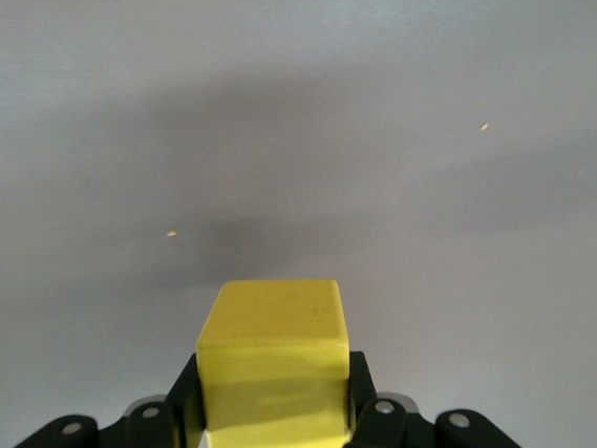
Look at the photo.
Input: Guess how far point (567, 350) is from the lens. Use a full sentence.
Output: Relative to the camera, point (567, 350) sits at a depth of 35.7 centimeters.
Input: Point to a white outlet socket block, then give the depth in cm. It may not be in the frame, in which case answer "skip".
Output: skip
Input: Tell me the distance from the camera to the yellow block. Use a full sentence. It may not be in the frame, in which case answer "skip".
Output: The camera sees the yellow block at a depth of 13.6 centimeters.
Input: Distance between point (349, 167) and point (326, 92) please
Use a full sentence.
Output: A string stretched from point (349, 167) to point (326, 92) would measure 5.5 centimeters.
